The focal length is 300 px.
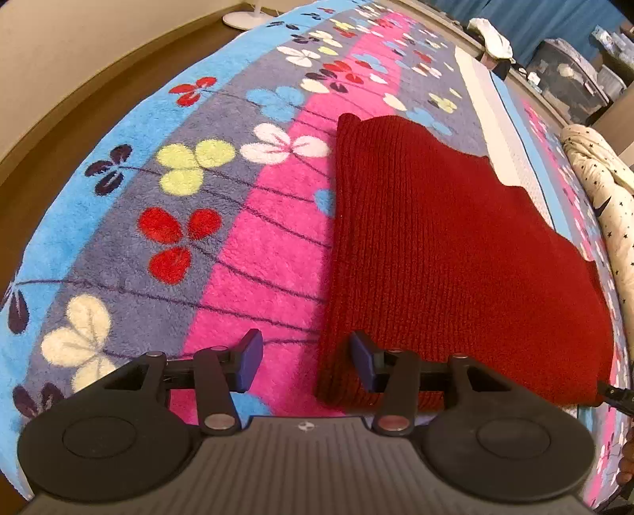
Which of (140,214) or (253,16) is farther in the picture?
(253,16)

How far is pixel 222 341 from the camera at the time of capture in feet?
0.55

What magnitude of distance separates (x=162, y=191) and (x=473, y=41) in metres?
2.08

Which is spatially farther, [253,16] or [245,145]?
[253,16]

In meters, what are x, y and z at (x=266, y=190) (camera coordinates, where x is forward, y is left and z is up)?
(0.229, 0.034, 0.059)

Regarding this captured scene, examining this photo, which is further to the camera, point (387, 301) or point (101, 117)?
point (101, 117)

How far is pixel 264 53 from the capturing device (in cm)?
34.5

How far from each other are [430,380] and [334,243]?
5.26 inches

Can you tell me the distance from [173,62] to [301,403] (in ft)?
4.83

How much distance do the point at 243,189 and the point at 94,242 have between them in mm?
121

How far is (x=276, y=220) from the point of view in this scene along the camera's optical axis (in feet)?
0.72

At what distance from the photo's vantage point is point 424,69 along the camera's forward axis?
557 millimetres

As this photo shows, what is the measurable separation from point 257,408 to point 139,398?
110mm

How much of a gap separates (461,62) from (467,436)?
1209mm

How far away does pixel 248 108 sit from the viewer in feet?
0.89

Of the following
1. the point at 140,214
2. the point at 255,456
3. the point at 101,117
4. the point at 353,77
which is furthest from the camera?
the point at 101,117

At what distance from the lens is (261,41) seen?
370mm

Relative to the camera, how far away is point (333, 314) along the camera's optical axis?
17.6 centimetres

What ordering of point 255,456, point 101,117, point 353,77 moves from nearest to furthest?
1. point 255,456
2. point 353,77
3. point 101,117

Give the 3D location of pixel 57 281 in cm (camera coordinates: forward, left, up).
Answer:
(14.3, 16.8, -1.2)

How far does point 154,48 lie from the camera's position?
3.224ft

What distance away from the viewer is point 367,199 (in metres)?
0.23

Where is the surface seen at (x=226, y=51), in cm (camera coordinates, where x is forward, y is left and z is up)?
(32.9, 11.8, 30.3)
